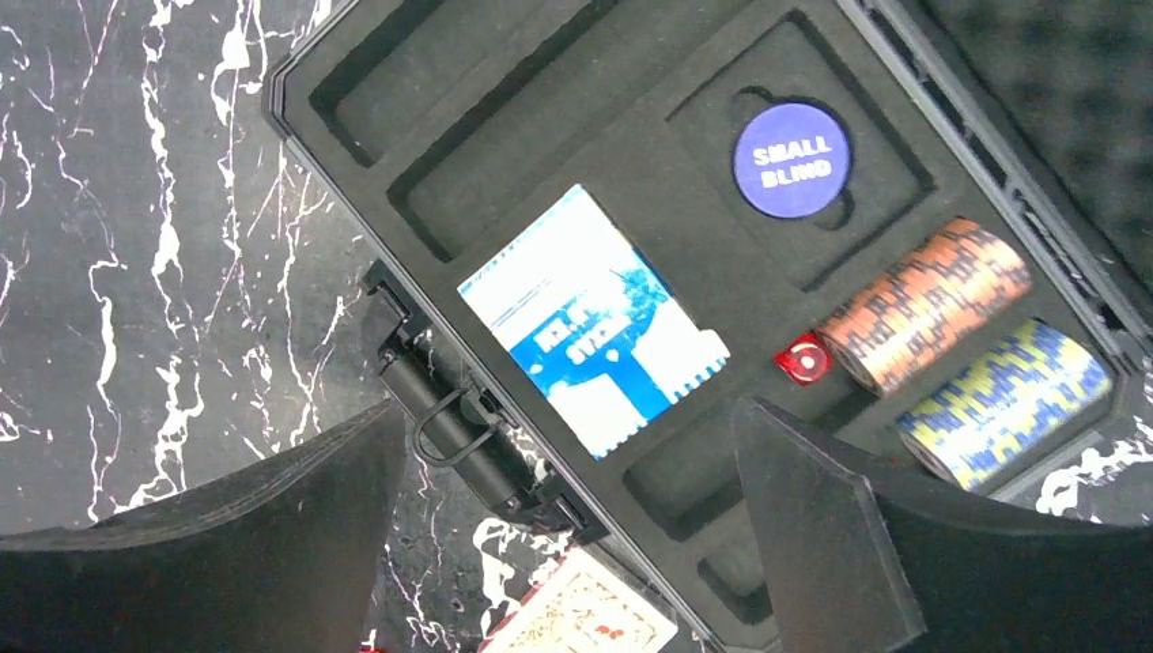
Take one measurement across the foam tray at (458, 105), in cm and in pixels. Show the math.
Actual size ≈ 20.2 cm
Edges: (492, 385), (894, 71)
Size in pixels = √((894 − 492)² + (385 − 71)²) = 510 px
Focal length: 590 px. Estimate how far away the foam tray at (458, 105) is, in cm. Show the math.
Depth = focal length × actual size / size in pixels = 590 × 20.2 / 510 = 23.4 cm
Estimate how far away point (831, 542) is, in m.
0.093
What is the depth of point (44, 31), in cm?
30.3
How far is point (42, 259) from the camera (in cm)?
32.0
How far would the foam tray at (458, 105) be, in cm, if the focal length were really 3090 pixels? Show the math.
Depth = focal length × actual size / size in pixels = 3090 × 20.2 / 510 = 122.4 cm
